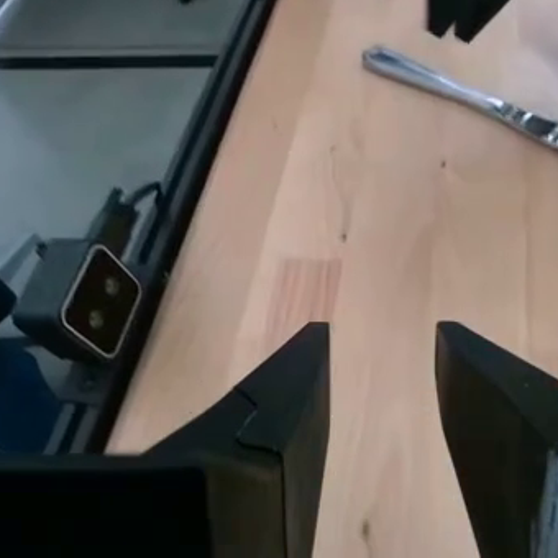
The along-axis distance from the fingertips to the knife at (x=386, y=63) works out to 12in.
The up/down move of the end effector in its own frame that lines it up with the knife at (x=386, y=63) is 2in up.
